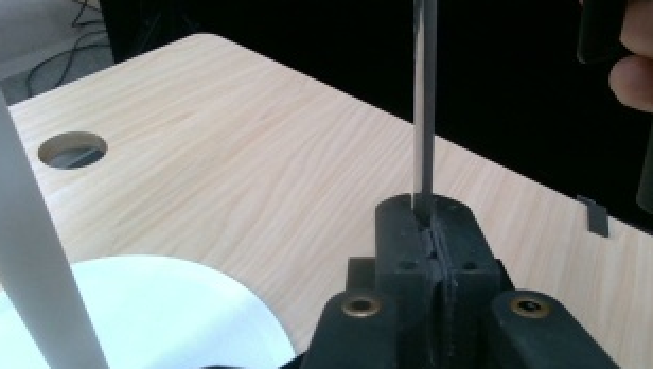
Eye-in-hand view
1. how far apart point column 278, row 291 and point column 287, row 261
(a) 5.1 centimetres (b) 9.4 centimetres (c) 2.8 centimetres
(c) 2.8 centimetres
2. Assess if point column 168, row 323 is at a larger distance from the camera than point column 548, row 166.
(a) Yes (b) No
(b) No
3. How far is point column 15, row 20 from where the picture was taken?
(a) 114.7 centimetres (b) 171.2 centimetres
(b) 171.2 centimetres
4. What's the depth of point column 278, row 291 in this frame?
(a) 33.1 centimetres (b) 70.1 centimetres
(a) 33.1 centimetres
5. Determine whether point column 115, row 287 is positioned at a distance of less than 20 centimetres from the camera.
(a) No (b) Yes
(a) No
6. Let me know whether point column 495, row 134 is farther from the camera than 50 centimetres.
(a) No (b) Yes
(b) Yes
7. Please compute the straight-line distance between point column 495, row 134 and point column 15, row 20.
(a) 166.8 centimetres (b) 106.1 centimetres (c) 42.9 centimetres (d) 67.4 centimetres
(a) 166.8 centimetres
8. What distance separates point column 287, row 261 from the camera?
(a) 144.5 centimetres (b) 56.4 centimetres (c) 90.2 centimetres (d) 35.2 centimetres
(d) 35.2 centimetres
